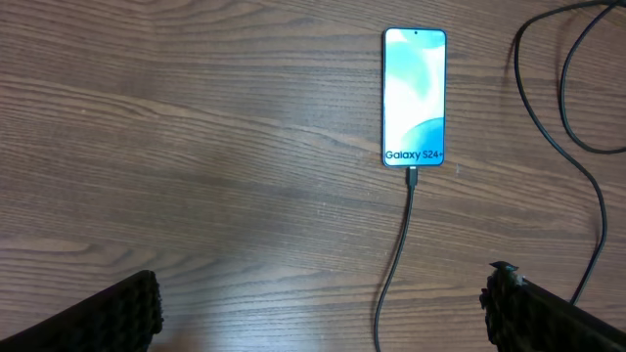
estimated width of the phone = 7.4cm.
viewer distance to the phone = 36.0cm.
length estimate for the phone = 15.7cm.
